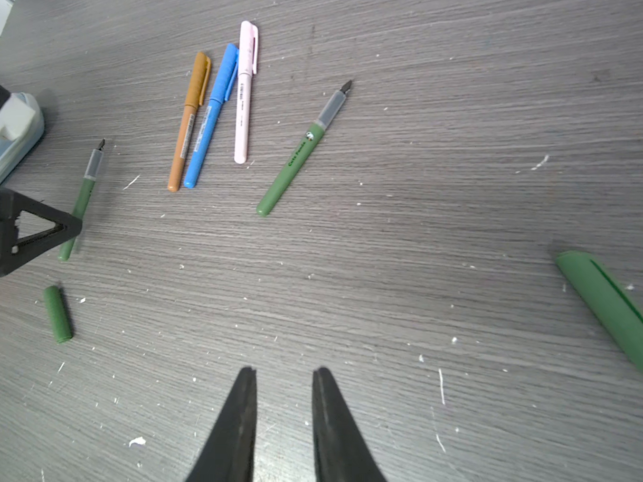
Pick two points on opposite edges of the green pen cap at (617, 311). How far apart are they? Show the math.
Actual size ≈ 1.8 cm
Edge pixels: (602, 323), (632, 300)
Size in the image = √((632 − 602)² + (323 − 300)²) = 38 px
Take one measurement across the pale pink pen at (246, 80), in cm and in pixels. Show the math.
Actual size ≈ 13.8 cm
Edge pixels: (241, 163), (250, 23)
Size in the image = √((250 − 241)² + (163 − 23)²) = 140 px
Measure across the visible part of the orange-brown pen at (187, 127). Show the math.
Actual size ≈ 13.8 cm
Edge pixels: (172, 191), (205, 54)
Size in the image = √((205 − 172)² + (191 − 54)²) = 141 px
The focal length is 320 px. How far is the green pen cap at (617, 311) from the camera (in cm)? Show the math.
Depth = focal length × actual size ÷ size in the image = 320 × 1.8 ÷ 38 = 15.2 cm
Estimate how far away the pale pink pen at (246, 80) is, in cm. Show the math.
Depth = focal length × actual size ÷ size in the image = 320 × 13.8 ÷ 140 = 31.5 cm
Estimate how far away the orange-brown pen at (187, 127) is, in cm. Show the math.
Depth = focal length × actual size ÷ size in the image = 320 × 13.8 ÷ 141 = 31.3 cm
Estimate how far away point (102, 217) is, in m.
0.340
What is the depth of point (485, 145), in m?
0.206
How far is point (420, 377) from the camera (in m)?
0.186
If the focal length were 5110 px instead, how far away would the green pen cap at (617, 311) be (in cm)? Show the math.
Depth = focal length × actual size ÷ size in the image = 5110 × 1.8 ÷ 38 = 242.1 cm
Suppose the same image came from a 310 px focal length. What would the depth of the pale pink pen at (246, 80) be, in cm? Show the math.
Depth = focal length × actual size ÷ size in the image = 310 × 13.8 ÷ 140 = 30.6 cm
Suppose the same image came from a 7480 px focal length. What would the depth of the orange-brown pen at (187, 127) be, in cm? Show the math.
Depth = focal length × actual size ÷ size in the image = 7480 × 13.8 ÷ 141 = 732.1 cm
